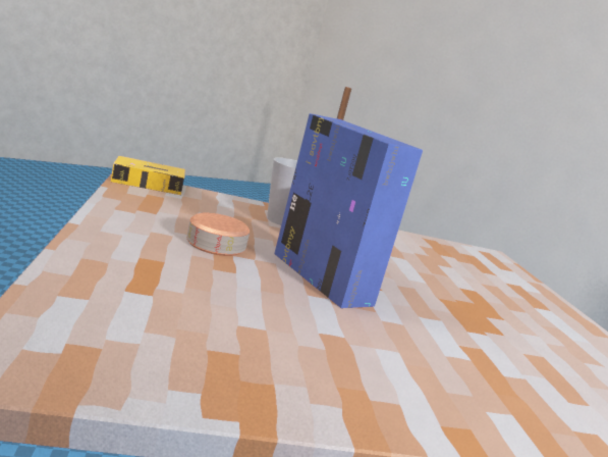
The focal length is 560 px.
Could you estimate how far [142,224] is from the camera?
806mm

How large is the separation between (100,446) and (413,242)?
788 millimetres

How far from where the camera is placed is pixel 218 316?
0.596 m

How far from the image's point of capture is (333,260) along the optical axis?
0.712 m

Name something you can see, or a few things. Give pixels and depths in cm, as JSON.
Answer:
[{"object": "can", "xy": [218, 234], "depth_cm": 75.4}, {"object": "box", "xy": [148, 175], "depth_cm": 98.0}]

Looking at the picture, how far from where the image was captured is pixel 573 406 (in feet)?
1.976

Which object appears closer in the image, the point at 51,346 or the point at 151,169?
the point at 51,346

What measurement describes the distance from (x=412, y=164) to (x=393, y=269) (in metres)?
0.268

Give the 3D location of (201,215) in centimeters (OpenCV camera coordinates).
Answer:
(-14.6, -1.8, 79.9)

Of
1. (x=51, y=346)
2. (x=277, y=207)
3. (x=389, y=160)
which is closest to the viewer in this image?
(x=51, y=346)

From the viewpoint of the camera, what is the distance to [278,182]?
37.69 inches

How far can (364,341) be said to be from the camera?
2.055ft

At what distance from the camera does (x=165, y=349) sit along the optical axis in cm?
51.0

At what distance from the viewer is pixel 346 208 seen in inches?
27.38

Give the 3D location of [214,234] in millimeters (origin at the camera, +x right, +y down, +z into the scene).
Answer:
(-120, 7, 753)

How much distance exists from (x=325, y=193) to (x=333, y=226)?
48mm

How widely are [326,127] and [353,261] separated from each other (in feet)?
0.606

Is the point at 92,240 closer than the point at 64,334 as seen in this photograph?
No
